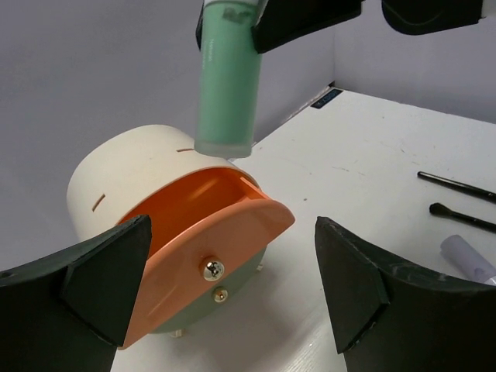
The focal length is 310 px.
(1) Can the camera see the knob right now? Return a boolean.
Solution: true
(2) Find a bottle. Give the pixel, then the depth in inches. Write NOT_FOUND for anything that's not in the picture.
Solution: x=226, y=86, 5.6 in
